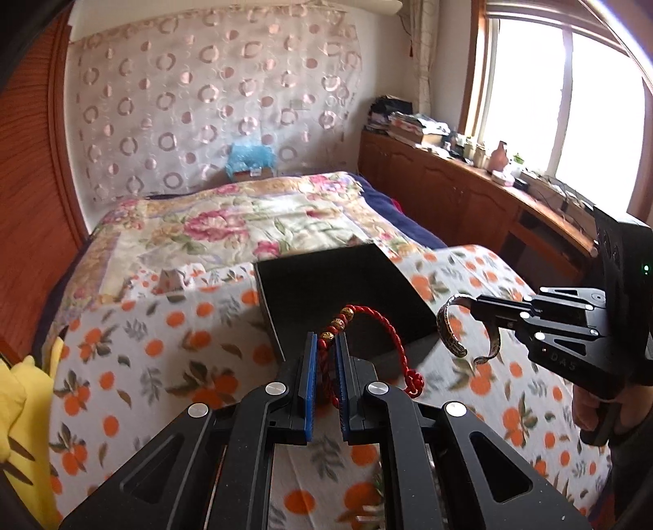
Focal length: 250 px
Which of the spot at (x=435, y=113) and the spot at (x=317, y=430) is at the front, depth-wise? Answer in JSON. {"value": "spot at (x=317, y=430)"}
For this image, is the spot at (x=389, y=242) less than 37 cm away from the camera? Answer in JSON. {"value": false}
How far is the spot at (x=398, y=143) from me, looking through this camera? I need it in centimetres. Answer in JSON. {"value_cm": 162.9}
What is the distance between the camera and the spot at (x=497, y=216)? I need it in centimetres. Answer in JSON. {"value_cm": 109.3}
